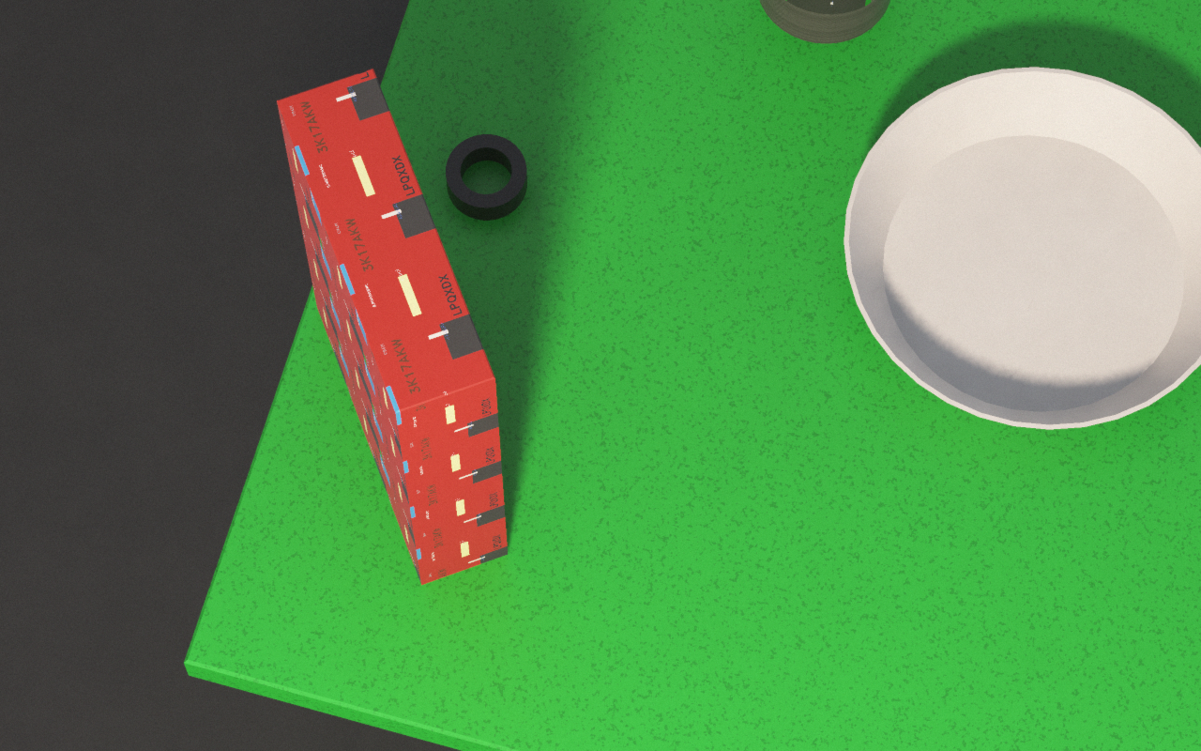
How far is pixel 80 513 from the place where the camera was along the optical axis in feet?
9.614

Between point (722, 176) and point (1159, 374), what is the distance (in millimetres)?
298

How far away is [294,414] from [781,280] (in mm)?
311

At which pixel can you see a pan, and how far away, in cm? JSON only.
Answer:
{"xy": [1032, 247], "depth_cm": 206.2}

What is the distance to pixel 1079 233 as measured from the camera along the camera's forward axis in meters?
2.066

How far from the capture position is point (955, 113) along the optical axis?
2.069m

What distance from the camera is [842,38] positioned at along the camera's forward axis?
83.20 inches

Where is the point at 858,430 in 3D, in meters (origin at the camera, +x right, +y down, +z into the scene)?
(0.156, 0.033, 2.021)

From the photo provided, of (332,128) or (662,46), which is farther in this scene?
(662,46)

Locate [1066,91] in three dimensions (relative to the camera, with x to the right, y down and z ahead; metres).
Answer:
(0.289, -0.176, 2.068)

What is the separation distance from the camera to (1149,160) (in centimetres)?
206.9

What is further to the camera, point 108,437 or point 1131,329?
point 108,437

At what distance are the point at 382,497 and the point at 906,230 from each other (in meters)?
0.366

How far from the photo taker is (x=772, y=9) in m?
2.111

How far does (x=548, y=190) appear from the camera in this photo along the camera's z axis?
2.080 m

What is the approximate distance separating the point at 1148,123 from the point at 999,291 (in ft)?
0.458

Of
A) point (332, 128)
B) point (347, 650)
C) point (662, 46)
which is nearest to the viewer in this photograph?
point (332, 128)

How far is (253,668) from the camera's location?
77.34 inches
